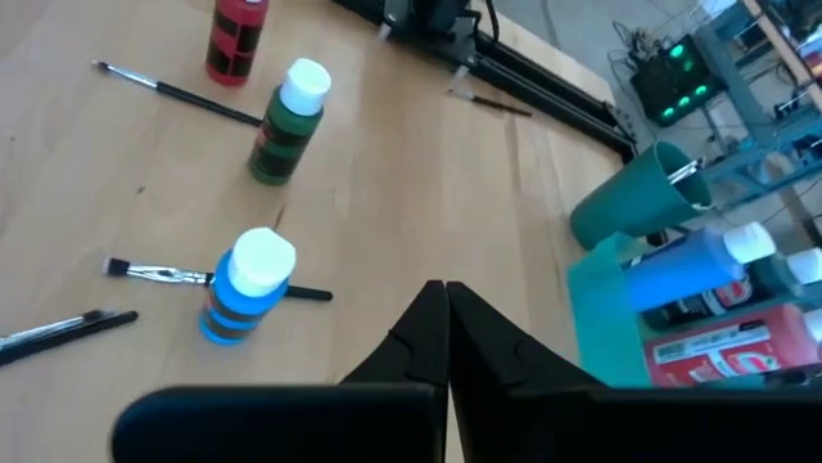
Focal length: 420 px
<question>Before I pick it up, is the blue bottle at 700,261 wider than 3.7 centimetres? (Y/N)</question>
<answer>Y</answer>
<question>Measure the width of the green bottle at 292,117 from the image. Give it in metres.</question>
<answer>Approximately 0.031 metres</answer>
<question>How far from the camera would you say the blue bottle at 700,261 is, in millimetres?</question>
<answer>Approximately 337 millimetres</answer>
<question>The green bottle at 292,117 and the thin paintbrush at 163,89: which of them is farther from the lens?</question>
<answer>The thin paintbrush</answer>
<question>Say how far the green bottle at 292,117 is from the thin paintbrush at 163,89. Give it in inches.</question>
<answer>Approximately 4.8 inches</answer>
